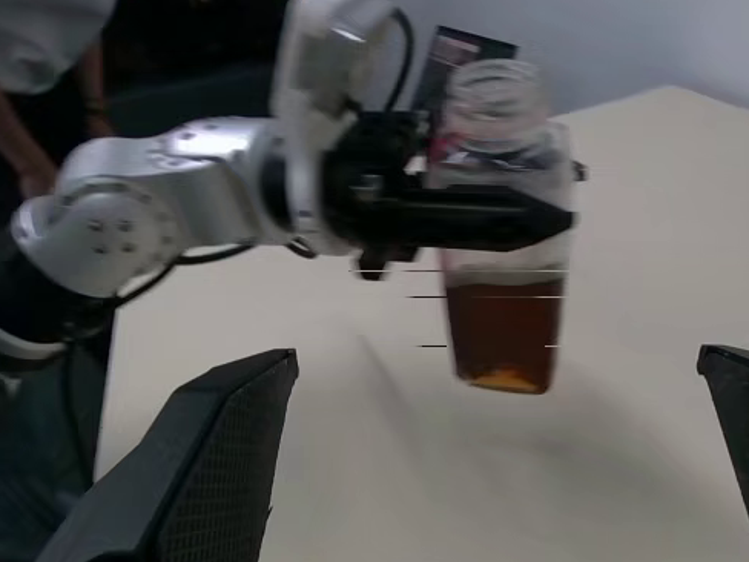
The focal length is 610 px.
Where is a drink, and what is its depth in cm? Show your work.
Location: (505, 347)
Edge pixels: (452, 333), (557, 333)
Size in the image = 557 - 452 = 105 px
True size ~ 5.4 cm
Depth = focal length * true size / size in the image = 610 * 5.4 / 105 = 31.4 cm
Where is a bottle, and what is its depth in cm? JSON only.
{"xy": [499, 137], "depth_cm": 25.0}
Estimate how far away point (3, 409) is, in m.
0.328
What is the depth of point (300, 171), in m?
0.258
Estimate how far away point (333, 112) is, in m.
0.254
